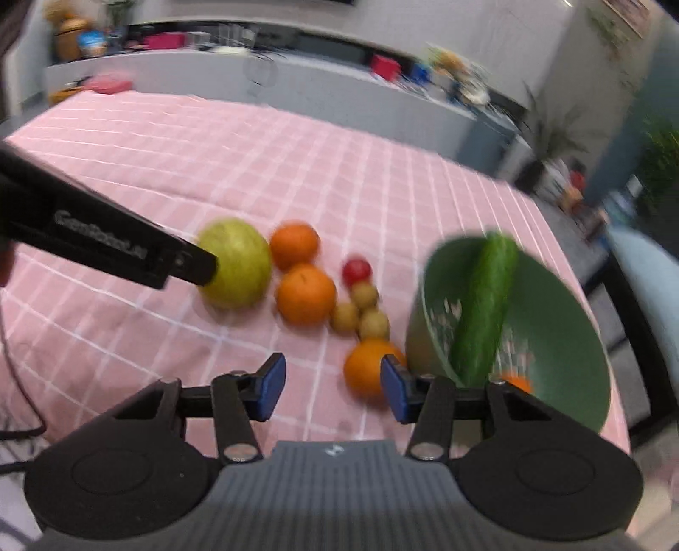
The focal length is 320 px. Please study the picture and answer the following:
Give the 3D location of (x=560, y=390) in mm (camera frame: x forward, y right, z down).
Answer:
(226, 204, 96)

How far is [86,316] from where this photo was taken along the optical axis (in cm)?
19.6

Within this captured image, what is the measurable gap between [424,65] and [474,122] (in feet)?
1.608

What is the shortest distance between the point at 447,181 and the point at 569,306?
0.327 m

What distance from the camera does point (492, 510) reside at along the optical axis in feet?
0.118

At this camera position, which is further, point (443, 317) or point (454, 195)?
point (454, 195)

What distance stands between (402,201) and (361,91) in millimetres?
1349

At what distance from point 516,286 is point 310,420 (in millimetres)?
226

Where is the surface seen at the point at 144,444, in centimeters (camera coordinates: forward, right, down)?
(5.0, -4.0, 3.3)

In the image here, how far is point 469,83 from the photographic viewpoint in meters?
1.432

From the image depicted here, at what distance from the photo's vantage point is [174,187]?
1.047 feet

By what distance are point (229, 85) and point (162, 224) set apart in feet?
5.251

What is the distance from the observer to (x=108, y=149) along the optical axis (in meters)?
0.347

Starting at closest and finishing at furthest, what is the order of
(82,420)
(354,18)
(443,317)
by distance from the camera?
(82,420) < (443,317) < (354,18)

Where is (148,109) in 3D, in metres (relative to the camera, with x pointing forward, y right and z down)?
(0.456, -0.361, -0.337)

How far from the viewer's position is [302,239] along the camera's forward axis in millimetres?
260

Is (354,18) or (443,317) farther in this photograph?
(354,18)

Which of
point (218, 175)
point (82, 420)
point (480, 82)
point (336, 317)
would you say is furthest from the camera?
point (480, 82)

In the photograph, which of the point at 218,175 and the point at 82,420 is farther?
the point at 218,175

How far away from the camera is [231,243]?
8.44 inches

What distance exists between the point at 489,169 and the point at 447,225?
129.7 centimetres

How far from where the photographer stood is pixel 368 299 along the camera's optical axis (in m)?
0.255

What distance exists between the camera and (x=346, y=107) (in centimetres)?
149.6
